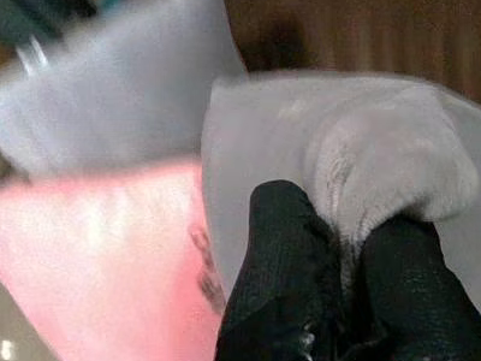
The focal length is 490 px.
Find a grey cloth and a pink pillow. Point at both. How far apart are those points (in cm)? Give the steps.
Grey cloth: at (120, 95), depth ≈ 42.2 cm
Pink pillow: at (101, 258), depth ≈ 35.2 cm
Gap in the image plane ≈ 12.8 cm
Depth gap = 42.2 - 35.2 = 7.0 cm
Distance = √(gap in the image plane² + depth gap²) = √(12.8² + 7.0²) = 14.6 cm
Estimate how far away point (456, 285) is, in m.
0.063
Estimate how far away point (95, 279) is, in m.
0.356
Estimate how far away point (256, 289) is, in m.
0.063
